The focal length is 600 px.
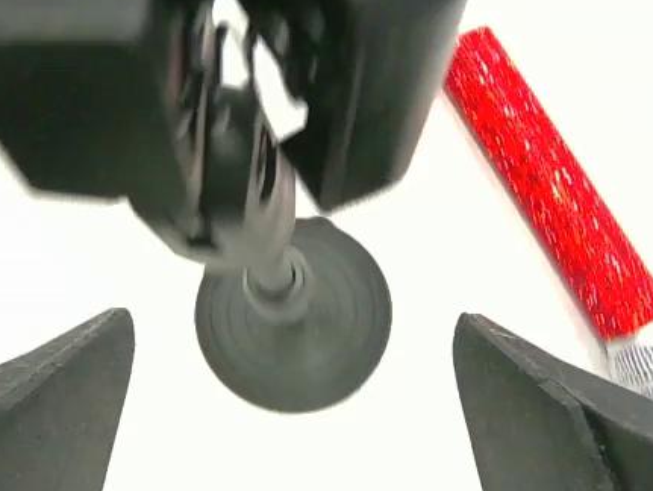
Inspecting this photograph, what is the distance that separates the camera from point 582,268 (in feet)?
1.025

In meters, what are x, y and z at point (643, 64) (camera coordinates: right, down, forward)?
(0.193, -0.111, 0.370)

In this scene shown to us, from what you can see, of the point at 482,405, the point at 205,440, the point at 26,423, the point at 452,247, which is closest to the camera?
the point at 26,423

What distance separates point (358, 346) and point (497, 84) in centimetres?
16.3

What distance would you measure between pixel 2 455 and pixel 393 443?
10.47 inches

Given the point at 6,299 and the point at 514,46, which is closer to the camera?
the point at 6,299

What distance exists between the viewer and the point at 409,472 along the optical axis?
321 millimetres

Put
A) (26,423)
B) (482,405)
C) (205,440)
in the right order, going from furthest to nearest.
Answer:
1. (205,440)
2. (482,405)
3. (26,423)

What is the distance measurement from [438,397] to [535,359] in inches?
9.00

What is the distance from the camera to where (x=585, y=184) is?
31.8cm

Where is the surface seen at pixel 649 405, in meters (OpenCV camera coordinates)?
(0.048, 0.024, 0.090)

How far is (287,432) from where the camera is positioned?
1.064 feet

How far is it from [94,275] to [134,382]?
6.6 centimetres

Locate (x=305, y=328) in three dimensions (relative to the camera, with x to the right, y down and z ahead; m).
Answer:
(-0.012, 0.046, 0.330)

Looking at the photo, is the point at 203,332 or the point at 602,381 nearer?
the point at 602,381

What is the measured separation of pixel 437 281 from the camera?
13.46 inches

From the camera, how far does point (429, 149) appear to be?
0.357 metres

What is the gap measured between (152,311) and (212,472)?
0.095m

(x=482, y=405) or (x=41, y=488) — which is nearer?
(x=41, y=488)

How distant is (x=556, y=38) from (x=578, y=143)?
6.9 cm

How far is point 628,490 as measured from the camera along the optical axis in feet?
0.238

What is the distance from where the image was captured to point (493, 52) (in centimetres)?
33.2

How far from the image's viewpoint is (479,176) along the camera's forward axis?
0.354 metres
